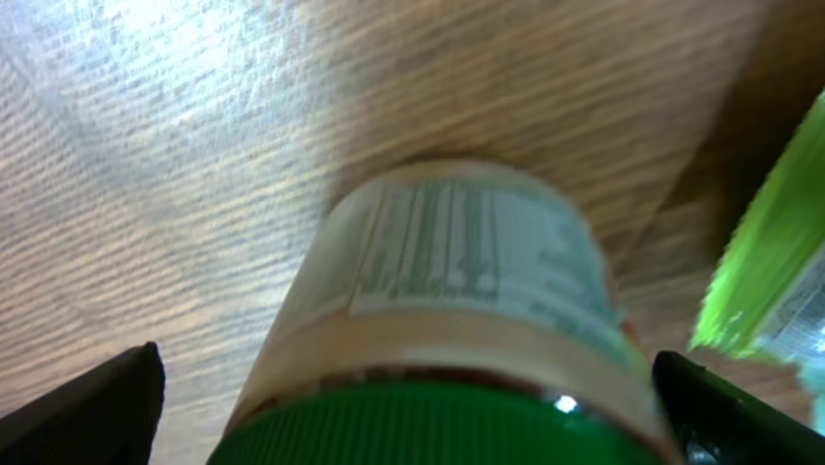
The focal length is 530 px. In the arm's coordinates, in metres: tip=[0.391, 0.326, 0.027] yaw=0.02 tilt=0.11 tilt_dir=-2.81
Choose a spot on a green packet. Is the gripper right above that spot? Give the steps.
Green packet: at (819, 198)
Where the gripper would land: (421, 257)
Offset right in the picture: about 0.071 m
Offset up in the picture: about 0.030 m
Picture right, in the arm's axes = (cos(yaw), sin(yaw)) = (cos(0.02), sin(0.02)) = (1.000, 0.020)
Picture up, in the arm's axes = (-sin(yaw), cos(yaw)) = (-0.020, 1.000)
Move = offset right * picture right + offset up * picture up = 0.071 * (1.000, 0.020) + 0.030 * (-0.020, 1.000) = (0.070, 0.031) m
Goal = tip + move = (0.391, 0.326) + (0.070, 0.031) = (0.461, 0.357) m
Length of the move = sqrt(0.070^2 + 0.031^2) = 0.077 m
Lined up (within 0.02 m)? 0.077 >= 0.02, so no
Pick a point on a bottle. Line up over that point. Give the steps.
Bottle: at (450, 280)
Where the gripper would land: (421, 257)
Offset right in the picture: about 0.007 m
Offset up in the picture: about 0.024 m (as if seen from straight overhead; perspective puts the point's pixel below the landing spot)
Picture right, in the arm's axes = (cos(yaw), sin(yaw)) = (cos(0.02), sin(0.02)) = (1.000, 0.020)
Picture up, in the arm's axes = (-sin(yaw), cos(yaw)) = (-0.020, 1.000)
Move = offset right * picture right + offset up * picture up = 0.007 * (1.000, 0.020) + 0.024 * (-0.020, 1.000) = (0.007, 0.024) m
Goal = tip + move = (0.391, 0.326) + (0.007, 0.024) = (0.398, 0.350) m
Length of the move = sqrt(0.007^2 + 0.024^2) = 0.025 m
Lined up already (within 0.02 m)? 0.025 >= 0.02, so no
